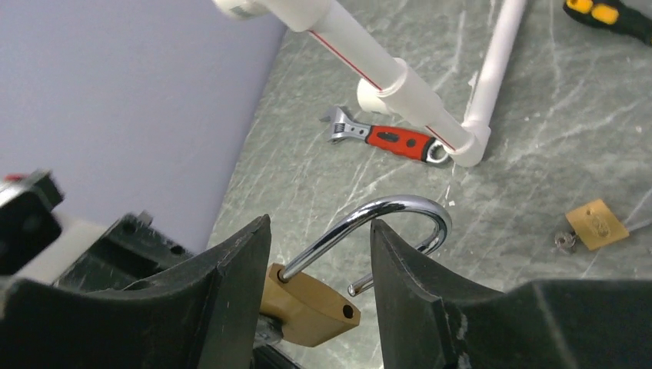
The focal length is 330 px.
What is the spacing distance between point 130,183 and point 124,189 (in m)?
0.01

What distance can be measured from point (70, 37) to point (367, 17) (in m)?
0.51

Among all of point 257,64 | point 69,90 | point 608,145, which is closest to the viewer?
point 608,145

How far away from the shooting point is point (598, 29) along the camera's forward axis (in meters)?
0.34

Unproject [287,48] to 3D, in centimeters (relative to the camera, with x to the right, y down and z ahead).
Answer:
(-10.4, -31.5, 77.6)

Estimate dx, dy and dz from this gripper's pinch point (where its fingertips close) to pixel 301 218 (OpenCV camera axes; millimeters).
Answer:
(-44, 40, 399)

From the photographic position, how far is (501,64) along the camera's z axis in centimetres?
38.0

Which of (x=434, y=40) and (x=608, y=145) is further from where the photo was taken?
(x=434, y=40)

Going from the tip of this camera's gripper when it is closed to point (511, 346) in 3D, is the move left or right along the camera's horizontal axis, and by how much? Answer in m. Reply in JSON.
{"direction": "right", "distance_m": 0.026}

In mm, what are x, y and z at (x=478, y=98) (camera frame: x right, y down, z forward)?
(167, -97, 378)

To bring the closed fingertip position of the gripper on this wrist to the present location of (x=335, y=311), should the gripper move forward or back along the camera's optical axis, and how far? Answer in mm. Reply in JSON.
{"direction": "forward", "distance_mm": 25}

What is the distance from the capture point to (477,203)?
0.37m

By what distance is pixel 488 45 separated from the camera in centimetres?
42.5

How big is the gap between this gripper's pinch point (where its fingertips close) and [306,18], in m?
0.12

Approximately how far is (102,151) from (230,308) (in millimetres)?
633

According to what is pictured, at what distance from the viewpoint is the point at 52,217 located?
19.5 centimetres

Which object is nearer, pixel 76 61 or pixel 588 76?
pixel 588 76

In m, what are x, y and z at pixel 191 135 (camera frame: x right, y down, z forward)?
(-0.295, -0.099, 0.696)

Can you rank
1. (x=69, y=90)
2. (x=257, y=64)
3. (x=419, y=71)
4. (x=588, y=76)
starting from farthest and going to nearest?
1. (x=257, y=64)
2. (x=69, y=90)
3. (x=419, y=71)
4. (x=588, y=76)

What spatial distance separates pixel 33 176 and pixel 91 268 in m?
0.06

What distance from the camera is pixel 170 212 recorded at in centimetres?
67.9

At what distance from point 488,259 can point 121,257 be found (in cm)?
32.2

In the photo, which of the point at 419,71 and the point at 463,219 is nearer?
the point at 463,219

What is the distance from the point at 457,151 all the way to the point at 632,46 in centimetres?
19.0

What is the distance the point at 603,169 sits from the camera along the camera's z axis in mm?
302

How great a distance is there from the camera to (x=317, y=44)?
69.6 cm

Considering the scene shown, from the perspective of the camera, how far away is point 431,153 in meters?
0.42
